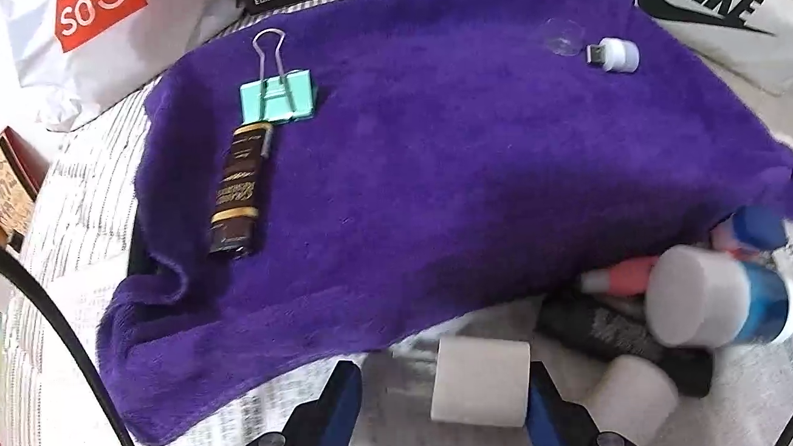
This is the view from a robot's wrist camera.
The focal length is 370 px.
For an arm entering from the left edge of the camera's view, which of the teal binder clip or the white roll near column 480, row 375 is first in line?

The teal binder clip.

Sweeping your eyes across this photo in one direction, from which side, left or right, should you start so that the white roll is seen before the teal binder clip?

Right.

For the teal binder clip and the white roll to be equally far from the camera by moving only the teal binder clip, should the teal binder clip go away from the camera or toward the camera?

Toward the camera.

